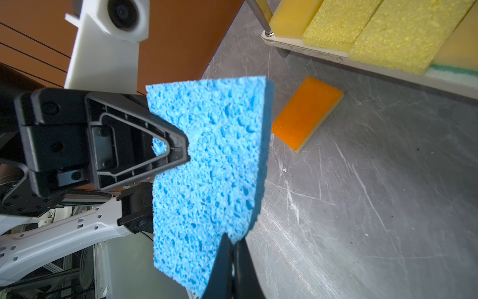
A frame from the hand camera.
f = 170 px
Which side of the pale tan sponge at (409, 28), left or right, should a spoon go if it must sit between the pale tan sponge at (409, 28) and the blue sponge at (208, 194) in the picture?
left
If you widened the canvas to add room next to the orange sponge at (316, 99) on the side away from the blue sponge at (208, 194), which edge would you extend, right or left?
right
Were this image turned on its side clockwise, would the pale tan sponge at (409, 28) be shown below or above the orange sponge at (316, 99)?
below
